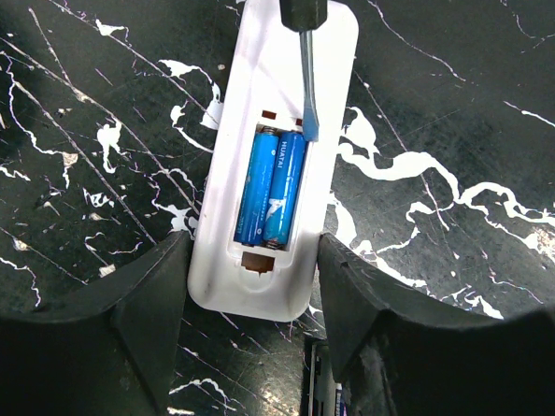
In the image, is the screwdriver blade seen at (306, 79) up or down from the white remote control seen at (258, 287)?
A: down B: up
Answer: B
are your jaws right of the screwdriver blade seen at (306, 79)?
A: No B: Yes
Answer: A
